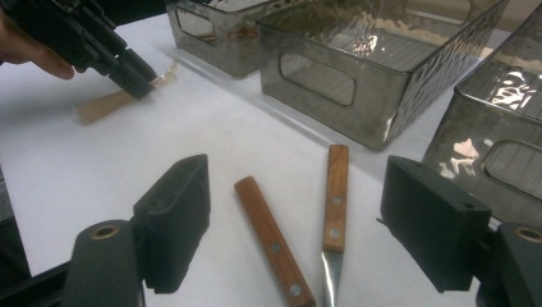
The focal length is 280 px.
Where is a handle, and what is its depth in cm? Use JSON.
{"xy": [281, 259], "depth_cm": 16.4}
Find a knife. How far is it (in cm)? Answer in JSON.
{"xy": [338, 159], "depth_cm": 22.1}
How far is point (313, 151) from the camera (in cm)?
24.4
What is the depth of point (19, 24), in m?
0.22
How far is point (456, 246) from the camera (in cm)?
7.0
